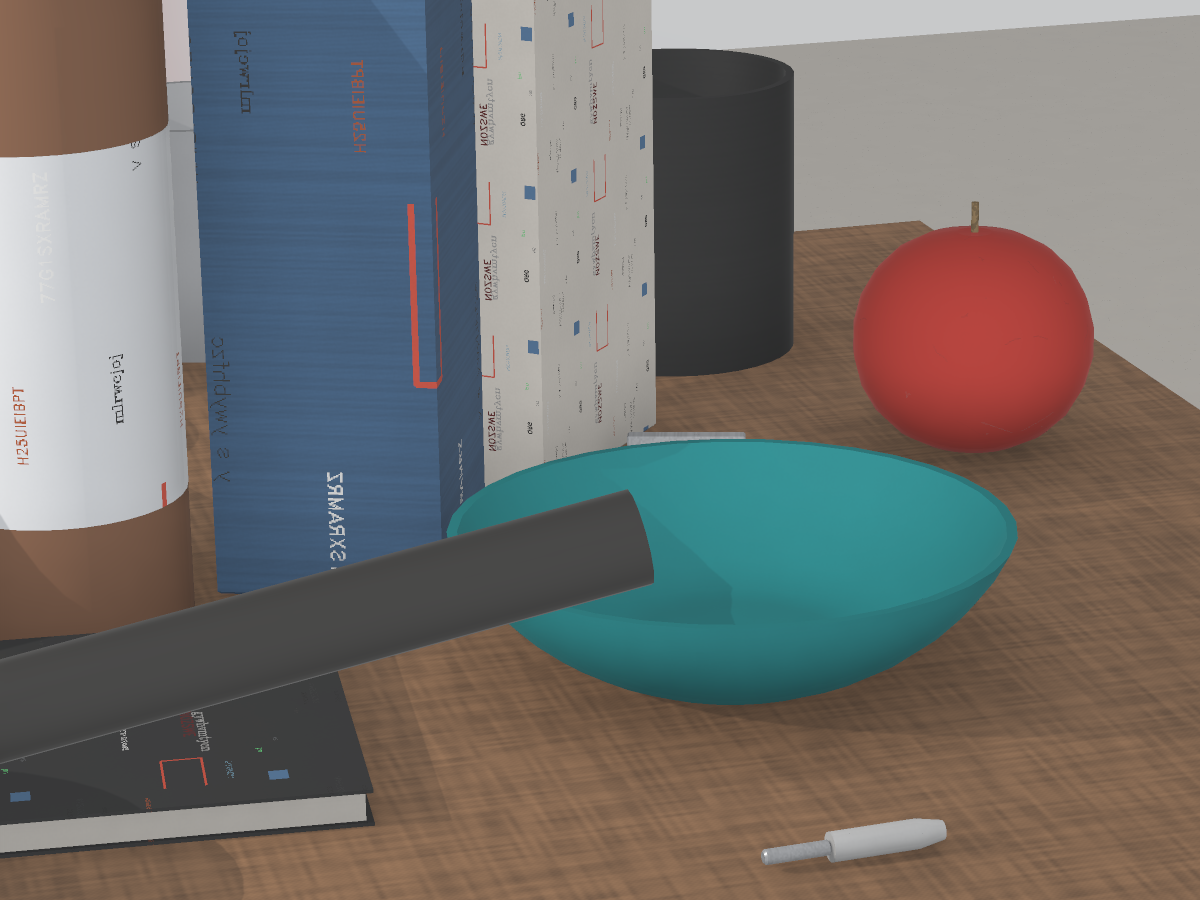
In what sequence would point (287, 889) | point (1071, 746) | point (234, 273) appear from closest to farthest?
point (287, 889)
point (1071, 746)
point (234, 273)

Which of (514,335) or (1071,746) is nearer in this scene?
(1071,746)

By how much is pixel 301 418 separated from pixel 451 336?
0.171 ft

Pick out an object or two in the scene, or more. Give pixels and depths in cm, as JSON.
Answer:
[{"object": "plug", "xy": [863, 842], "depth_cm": 89.5}]

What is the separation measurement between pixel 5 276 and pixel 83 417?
0.05 m

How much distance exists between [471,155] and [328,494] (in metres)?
0.12

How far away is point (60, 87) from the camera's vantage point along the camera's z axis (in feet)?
3.24

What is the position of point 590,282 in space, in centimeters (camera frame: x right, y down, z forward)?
(-0.3, -5.5, 118.0)

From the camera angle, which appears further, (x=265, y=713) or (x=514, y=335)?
(x=514, y=335)

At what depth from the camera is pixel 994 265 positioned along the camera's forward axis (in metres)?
1.17

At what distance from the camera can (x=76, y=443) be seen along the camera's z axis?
3.343 feet

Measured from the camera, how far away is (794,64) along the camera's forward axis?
18.977ft

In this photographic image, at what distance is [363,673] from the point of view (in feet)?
3.36

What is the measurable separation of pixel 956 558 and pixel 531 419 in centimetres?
18.1

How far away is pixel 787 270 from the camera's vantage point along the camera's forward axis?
131.4 centimetres

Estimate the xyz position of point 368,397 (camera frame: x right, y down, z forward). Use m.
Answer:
(-0.069, -0.016, 1.061)

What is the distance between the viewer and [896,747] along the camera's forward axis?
967 mm

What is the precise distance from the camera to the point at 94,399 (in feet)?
3.34
